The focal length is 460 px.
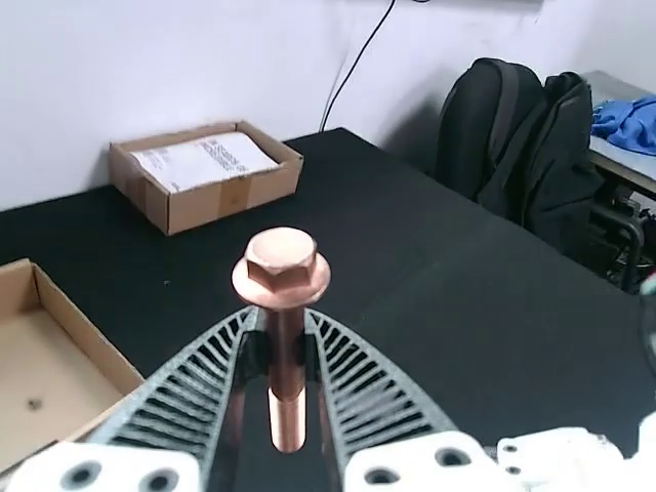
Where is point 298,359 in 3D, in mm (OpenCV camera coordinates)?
(-8, 30, 124)

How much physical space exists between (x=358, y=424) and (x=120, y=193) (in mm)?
560

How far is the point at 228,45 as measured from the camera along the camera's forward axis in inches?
24.61

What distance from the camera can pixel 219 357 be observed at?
0.105 m

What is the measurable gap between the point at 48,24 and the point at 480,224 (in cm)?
58.2

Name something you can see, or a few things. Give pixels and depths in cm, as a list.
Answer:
- bolt (279,270): 10.6 cm

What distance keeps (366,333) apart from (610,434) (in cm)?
22.6

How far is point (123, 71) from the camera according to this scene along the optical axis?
0.545 m

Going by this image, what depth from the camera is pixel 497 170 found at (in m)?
1.067

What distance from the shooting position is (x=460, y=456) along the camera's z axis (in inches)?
3.03

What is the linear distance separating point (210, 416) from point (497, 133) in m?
1.067

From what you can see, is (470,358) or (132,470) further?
(470,358)

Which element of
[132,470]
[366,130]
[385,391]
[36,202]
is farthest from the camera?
[366,130]

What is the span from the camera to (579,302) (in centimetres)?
55.8

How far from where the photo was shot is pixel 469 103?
0.997 meters

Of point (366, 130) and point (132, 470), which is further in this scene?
point (366, 130)

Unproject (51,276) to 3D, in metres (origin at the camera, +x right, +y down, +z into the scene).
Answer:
(-0.257, 0.029, 0.431)

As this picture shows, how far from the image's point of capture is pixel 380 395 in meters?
0.094
